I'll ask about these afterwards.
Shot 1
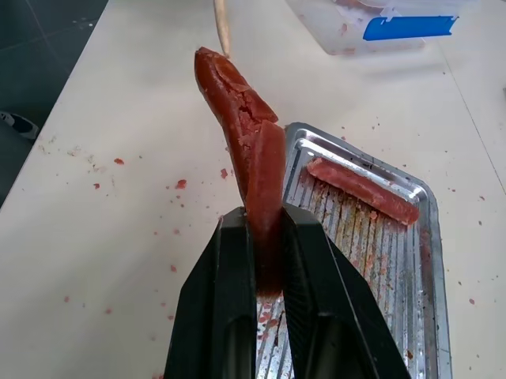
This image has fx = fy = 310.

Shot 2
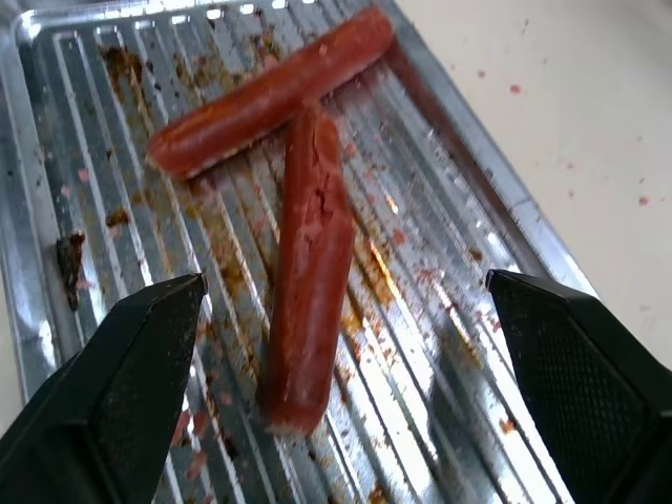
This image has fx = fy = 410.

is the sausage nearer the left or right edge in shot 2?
left

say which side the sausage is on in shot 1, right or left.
right

